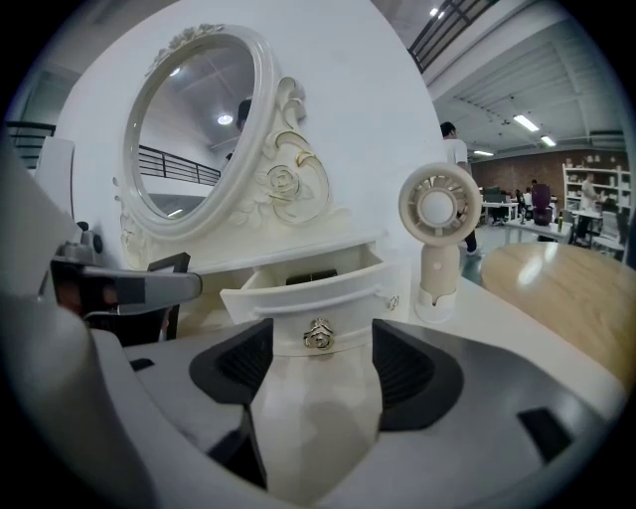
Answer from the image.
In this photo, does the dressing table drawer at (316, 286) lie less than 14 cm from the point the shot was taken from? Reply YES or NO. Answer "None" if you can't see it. YES
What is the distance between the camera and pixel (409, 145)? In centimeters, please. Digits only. 28.0
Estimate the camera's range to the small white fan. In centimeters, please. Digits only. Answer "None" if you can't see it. 11.4
